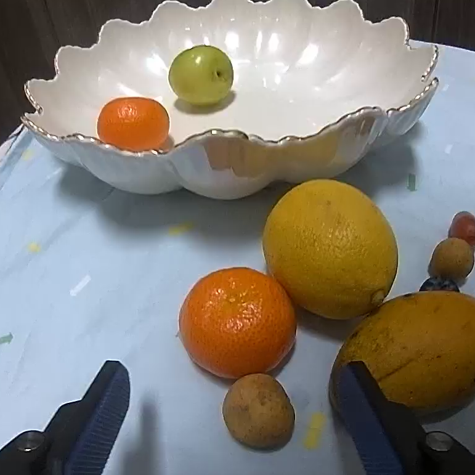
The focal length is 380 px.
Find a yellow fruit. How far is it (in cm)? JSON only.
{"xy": [328, 243], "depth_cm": 13.4}
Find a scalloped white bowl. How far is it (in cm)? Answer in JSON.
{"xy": [328, 85], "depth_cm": 28.2}
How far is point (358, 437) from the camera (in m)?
0.094
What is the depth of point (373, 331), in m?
0.132
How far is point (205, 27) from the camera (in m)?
0.311
